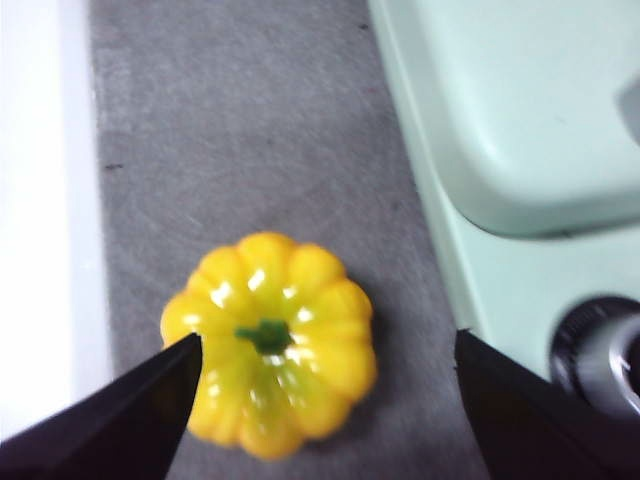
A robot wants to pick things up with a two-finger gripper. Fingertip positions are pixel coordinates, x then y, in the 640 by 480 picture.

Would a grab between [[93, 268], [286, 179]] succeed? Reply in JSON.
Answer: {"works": false, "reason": "misses"}

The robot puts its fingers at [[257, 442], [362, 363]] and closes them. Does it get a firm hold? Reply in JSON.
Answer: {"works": false, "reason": "too_narrow"}

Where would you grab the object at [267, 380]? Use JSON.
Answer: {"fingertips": [[177, 412], [364, 278]]}

